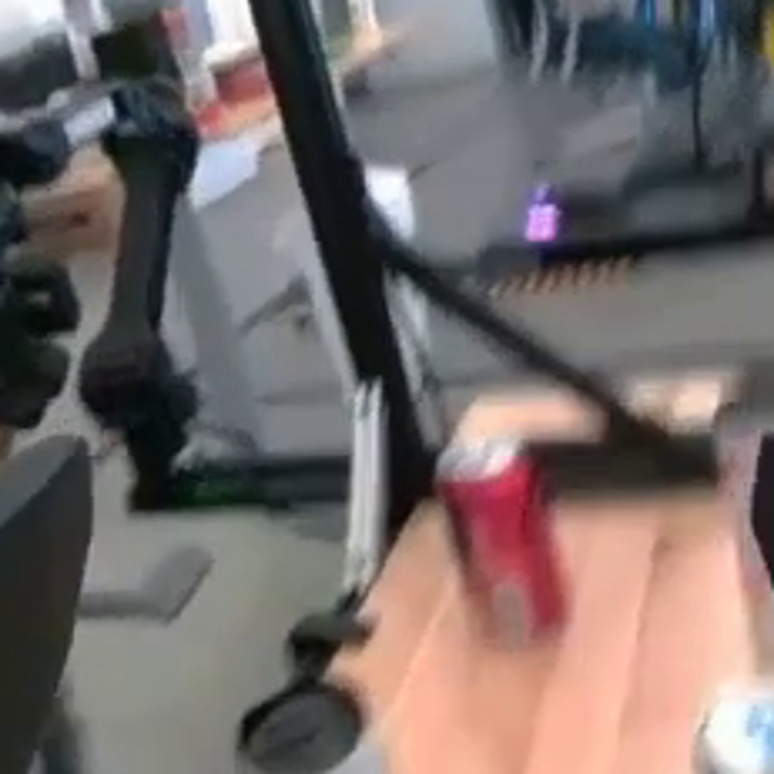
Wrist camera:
In real life, the red can is about 0.125m long.
